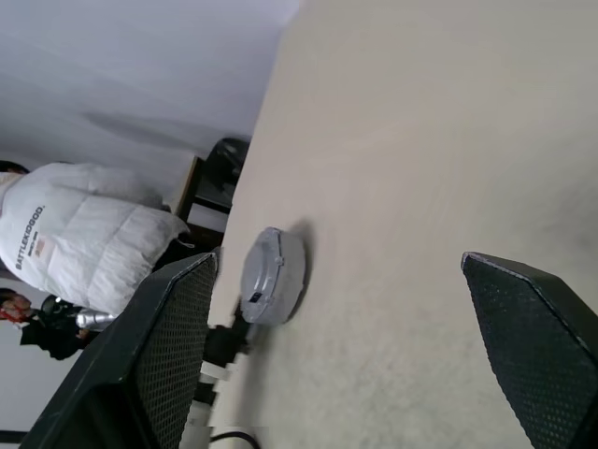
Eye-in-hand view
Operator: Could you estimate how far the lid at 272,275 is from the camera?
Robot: Around 12.5 in.
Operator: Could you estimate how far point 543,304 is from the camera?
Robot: Around 2.7 in.
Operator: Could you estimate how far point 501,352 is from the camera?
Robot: Around 3.3 in.
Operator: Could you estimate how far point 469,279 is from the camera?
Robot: Around 3.9 in.
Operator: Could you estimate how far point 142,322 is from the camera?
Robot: Around 2.5 in.
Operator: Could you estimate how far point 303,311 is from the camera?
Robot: Around 12.2 in.
